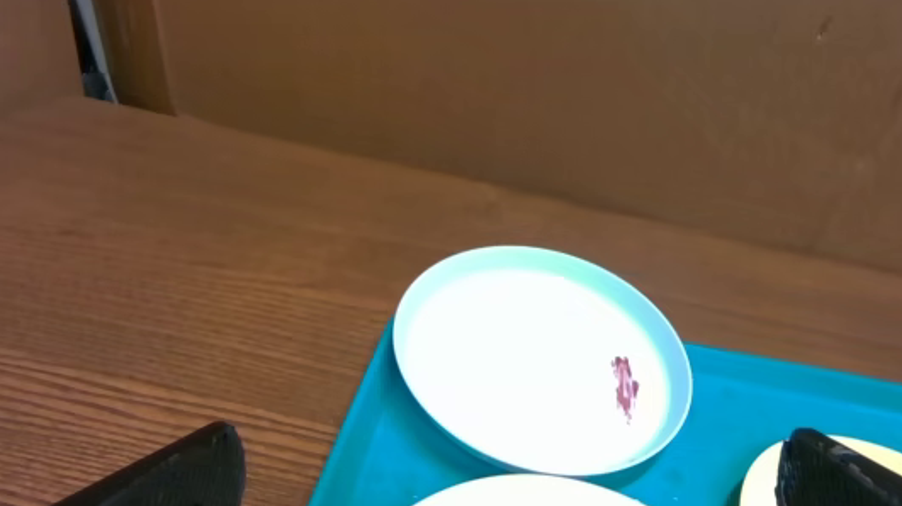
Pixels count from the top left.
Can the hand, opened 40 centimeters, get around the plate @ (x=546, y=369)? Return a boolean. True
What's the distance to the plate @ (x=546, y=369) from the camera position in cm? 35.4 centimeters
